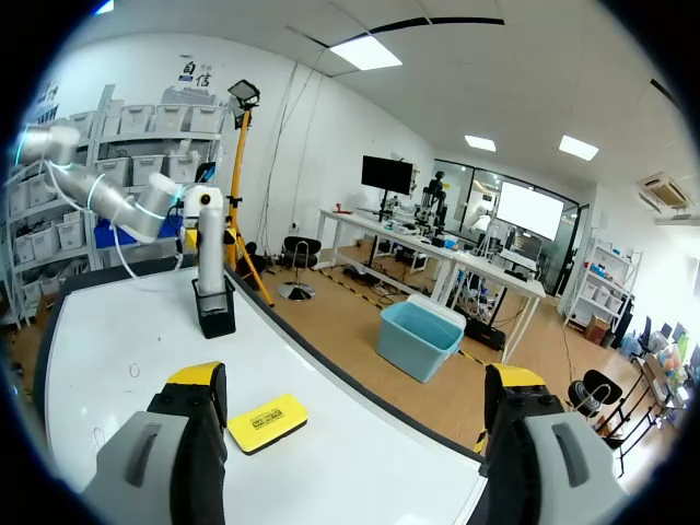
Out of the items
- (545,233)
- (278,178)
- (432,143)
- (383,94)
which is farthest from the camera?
(432,143)

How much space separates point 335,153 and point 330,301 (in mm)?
2183

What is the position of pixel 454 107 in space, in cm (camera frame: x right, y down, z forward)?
(151.8, -246.1, 267.5)

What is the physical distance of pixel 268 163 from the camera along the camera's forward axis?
238.3 centimetres

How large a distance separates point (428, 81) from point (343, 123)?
140.4cm

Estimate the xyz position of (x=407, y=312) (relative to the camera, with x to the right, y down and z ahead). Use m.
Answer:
(0.395, 0.338, 1.710)

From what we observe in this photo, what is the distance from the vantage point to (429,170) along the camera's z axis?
17.541ft

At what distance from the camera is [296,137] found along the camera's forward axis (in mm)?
2516

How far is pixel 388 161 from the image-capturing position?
228.4 centimetres

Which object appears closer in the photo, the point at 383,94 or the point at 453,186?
the point at 383,94

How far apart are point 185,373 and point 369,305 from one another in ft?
7.302

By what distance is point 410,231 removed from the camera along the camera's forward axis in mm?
2007

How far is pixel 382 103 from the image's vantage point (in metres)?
3.232

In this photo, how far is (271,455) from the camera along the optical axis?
0.206m

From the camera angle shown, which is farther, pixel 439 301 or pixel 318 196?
pixel 318 196

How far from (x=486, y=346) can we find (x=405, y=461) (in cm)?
205.4

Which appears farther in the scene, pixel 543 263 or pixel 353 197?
pixel 543 263

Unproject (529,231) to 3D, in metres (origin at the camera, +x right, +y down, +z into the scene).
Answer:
(1.533, -0.322, 1.588)

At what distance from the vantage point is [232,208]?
1.729 metres

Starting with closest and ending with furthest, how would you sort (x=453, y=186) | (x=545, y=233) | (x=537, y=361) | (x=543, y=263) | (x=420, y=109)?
(x=545, y=233) < (x=537, y=361) < (x=420, y=109) < (x=543, y=263) < (x=453, y=186)

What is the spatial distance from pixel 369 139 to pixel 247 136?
213.2cm

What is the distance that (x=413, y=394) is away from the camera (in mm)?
1266

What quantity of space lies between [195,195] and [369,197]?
3.834 metres
